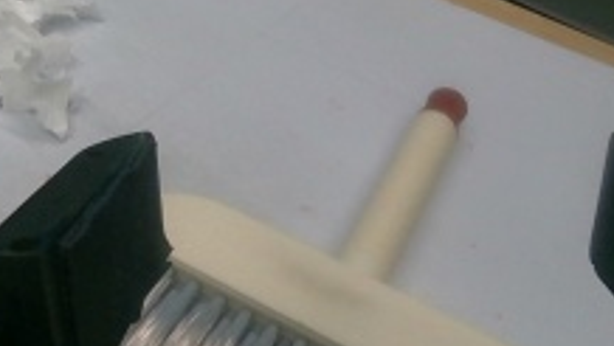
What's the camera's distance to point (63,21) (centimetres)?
32.4 centimetres
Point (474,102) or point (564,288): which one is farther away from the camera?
Point (474,102)
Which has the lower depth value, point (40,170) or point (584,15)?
Point (40,170)
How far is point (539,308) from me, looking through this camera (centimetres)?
24.5 centimetres
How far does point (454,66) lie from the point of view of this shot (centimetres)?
37.9 centimetres
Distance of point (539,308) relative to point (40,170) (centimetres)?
20.5 centimetres
